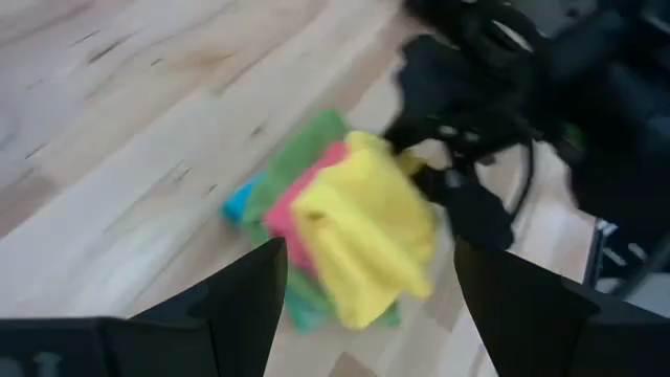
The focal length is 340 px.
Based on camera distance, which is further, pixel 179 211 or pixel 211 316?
pixel 179 211

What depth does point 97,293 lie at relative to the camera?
0.249 meters

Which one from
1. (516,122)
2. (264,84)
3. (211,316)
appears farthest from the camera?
(264,84)

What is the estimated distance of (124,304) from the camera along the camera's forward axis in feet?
0.827

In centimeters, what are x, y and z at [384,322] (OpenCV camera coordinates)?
(4.4, 12.3, 31.8)

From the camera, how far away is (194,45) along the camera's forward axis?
34.6 centimetres

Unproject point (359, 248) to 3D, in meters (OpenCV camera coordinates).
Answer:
(0.014, 0.038, 0.227)

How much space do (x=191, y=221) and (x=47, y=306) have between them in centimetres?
11.0

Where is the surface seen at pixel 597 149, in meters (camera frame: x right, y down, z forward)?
(0.138, -0.023, 0.178)

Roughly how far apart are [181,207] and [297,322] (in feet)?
0.458

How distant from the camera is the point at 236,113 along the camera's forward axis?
0.337 metres

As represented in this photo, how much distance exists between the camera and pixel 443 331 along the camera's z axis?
335 mm

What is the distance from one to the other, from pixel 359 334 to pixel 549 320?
26.4cm

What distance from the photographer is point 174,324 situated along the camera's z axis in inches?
2.05

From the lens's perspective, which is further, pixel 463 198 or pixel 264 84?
pixel 264 84

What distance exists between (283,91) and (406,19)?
0.768 ft

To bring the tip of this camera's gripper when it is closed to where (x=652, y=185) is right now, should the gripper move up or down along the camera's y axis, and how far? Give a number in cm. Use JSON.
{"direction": "up", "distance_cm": 2.2}

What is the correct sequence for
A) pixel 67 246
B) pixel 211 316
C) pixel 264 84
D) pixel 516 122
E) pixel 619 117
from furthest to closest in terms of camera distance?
pixel 264 84, pixel 67 246, pixel 516 122, pixel 619 117, pixel 211 316

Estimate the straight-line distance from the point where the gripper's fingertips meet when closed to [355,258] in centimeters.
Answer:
12.3

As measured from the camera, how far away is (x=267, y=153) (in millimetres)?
335

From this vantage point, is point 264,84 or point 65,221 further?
point 264,84

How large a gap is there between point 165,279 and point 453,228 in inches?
8.74

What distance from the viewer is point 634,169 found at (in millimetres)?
157

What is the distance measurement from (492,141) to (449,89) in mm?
47

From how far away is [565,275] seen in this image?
41.8cm

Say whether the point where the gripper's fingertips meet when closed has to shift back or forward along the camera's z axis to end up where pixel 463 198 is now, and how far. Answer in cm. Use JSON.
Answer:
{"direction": "forward", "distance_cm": 11.8}

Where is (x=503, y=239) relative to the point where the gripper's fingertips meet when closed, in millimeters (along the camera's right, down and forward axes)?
(94, 11, 103)
